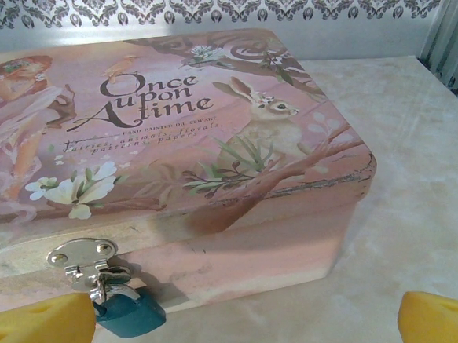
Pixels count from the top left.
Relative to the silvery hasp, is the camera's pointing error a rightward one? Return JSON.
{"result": "yes"}

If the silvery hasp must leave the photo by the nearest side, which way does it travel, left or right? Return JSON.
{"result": "left"}

